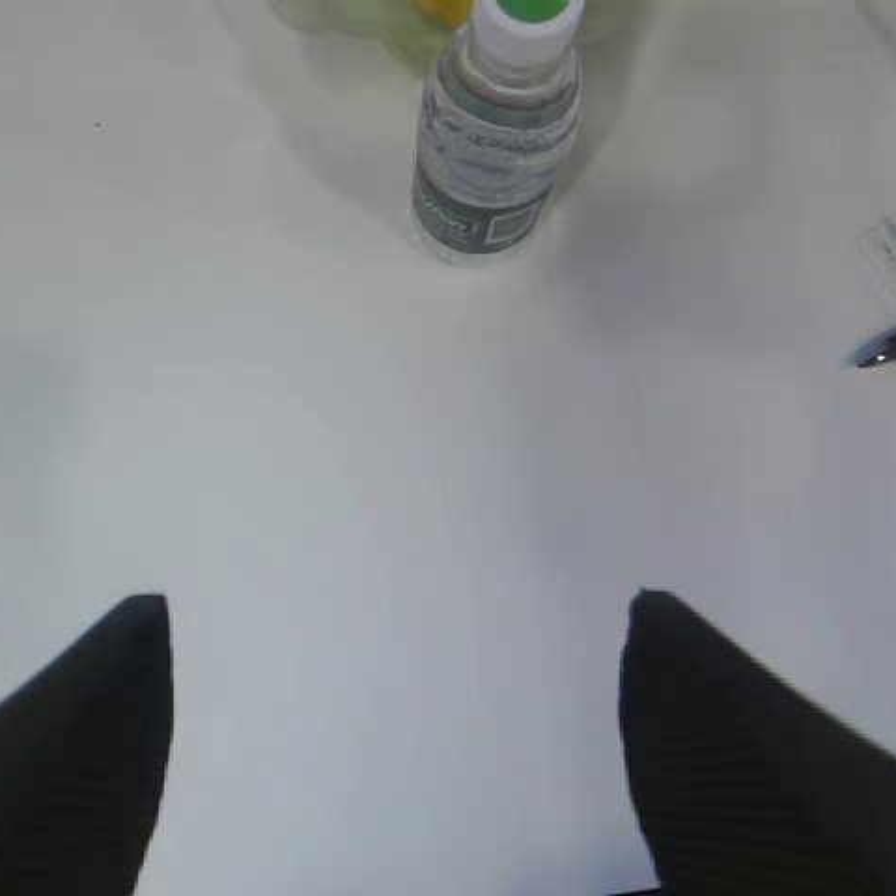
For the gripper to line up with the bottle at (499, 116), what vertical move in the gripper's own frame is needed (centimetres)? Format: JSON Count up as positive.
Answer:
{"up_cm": 5.6}
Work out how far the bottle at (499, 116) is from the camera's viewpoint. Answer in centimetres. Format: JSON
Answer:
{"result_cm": 31.4}
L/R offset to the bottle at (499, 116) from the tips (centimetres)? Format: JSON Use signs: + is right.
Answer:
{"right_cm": 3.7}
